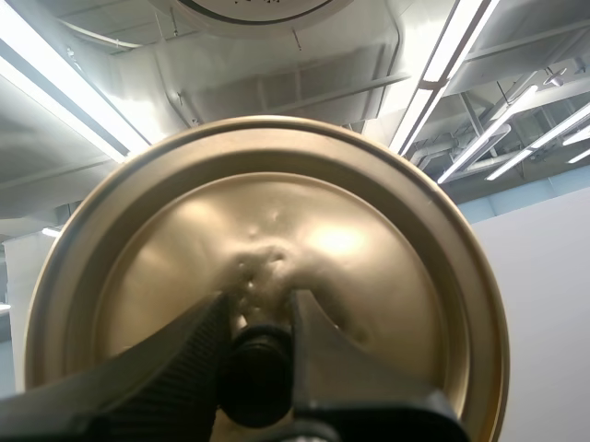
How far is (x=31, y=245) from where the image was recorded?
4449mm

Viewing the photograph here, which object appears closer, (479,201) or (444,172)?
(444,172)

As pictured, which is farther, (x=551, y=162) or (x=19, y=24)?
(x=551, y=162)

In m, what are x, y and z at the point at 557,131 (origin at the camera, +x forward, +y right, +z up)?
(4.630, 3.337, 1.159)

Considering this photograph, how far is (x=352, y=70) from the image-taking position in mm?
2235

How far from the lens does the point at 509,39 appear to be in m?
2.388

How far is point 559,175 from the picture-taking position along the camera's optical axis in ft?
19.412

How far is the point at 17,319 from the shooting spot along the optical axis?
4.234 metres

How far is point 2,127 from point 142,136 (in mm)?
712

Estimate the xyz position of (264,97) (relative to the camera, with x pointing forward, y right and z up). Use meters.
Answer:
(2.260, -0.236, 0.776)

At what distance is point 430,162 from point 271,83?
3907 mm

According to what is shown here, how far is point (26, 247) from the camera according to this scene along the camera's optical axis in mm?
4455

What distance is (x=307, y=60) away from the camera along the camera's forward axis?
2.041m

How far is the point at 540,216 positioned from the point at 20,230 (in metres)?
5.270

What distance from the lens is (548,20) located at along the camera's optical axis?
2.321 meters

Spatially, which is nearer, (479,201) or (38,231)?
(38,231)

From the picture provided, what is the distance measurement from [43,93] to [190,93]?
0.747 m
